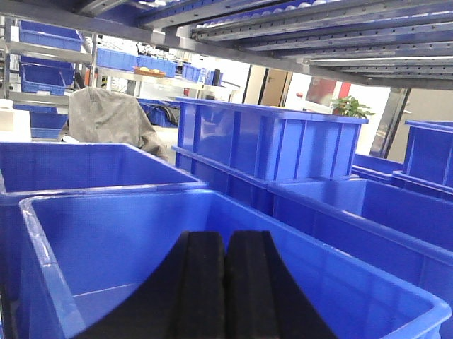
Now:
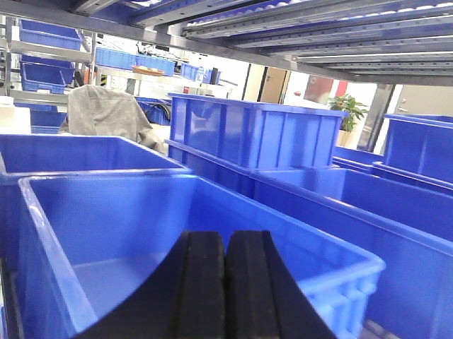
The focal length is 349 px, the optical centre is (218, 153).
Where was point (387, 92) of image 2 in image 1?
[401, 96]
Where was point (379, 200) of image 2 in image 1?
[403, 214]
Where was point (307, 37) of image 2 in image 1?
[326, 40]
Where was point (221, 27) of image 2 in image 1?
[235, 29]
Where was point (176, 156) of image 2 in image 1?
[184, 164]
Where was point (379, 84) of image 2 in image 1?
[393, 88]
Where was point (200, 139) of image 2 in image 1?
[211, 147]
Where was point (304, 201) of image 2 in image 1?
[332, 220]
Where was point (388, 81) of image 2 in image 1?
[403, 85]
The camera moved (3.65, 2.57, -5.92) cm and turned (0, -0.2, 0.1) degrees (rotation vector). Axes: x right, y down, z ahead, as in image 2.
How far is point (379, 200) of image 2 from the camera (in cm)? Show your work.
In image 1: (403, 214)
Lens distortion: small
Corrected for the turn = (403, 214) rotated by (0, 0.2, -0.1) degrees = (405, 214)
Parallax in x = 405 - 379 = 26 px
Pixels from centre = 405 - 218 = 187 px
Depth = (focal length * move right - pixels from centre * move ahead) / parallax = (349 * 3.65 - 187 * (-5.92)) / 26 = (1273.85 - (-1107.04)) / 26 = 2380.89 / 26 = 91.6 cm
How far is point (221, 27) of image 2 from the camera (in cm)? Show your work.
In image 1: (235, 29)
Lens distortion: small
Corrected for the turn = (235, 29) rotated by (0, 0.2, -0.1) degrees = (236, 29)
Parallax in x = 236 - 221 = 15 px
Pixels from centre = 236 - 218 = 18 px
Depth = (focal length * move right - pixels from centre * move ahead) / parallax = (349 * 3.65 - 18 * (-5.92)) / 15 = (1273.85 - (-106.56)) / 15 = 1380.41 / 15 = 92.0 cm
